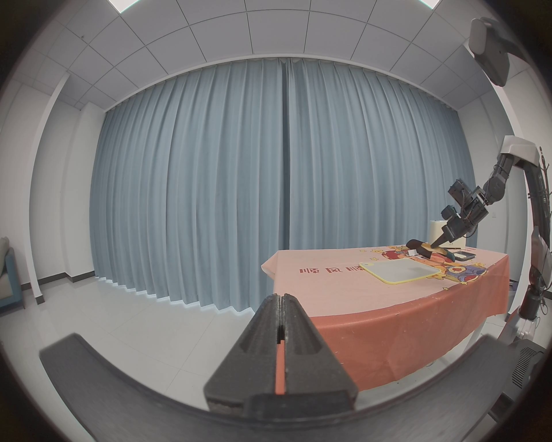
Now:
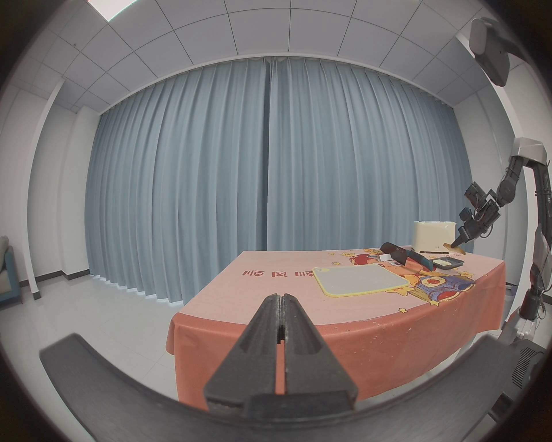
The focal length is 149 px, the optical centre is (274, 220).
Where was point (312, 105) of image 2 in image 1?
[329, 107]
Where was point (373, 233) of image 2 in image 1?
[387, 232]
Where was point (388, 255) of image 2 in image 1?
[414, 251]
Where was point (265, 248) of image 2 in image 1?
[287, 247]
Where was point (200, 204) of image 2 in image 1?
[219, 204]
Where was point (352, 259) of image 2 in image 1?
[384, 255]
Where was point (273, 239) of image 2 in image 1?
[295, 239]
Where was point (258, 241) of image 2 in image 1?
[280, 241]
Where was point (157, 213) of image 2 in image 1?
[172, 213]
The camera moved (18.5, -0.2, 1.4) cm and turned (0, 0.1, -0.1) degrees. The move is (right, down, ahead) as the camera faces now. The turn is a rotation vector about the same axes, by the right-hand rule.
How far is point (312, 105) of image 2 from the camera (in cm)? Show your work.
In image 1: (329, 107)
Lens distortion: too large to triangulate
Estimated depth ≈ 123.7 cm
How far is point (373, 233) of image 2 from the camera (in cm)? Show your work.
In image 1: (387, 232)
Lens distortion: too large to triangulate
Estimated depth ≈ 124.0 cm
